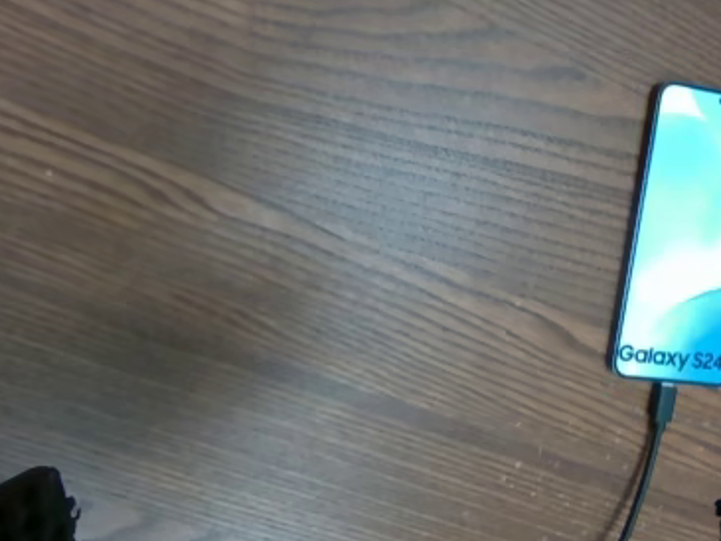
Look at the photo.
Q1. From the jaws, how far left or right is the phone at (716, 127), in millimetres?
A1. 177mm to the right, more or less.

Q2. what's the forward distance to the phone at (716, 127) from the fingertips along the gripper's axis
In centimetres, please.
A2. 26.7cm more.

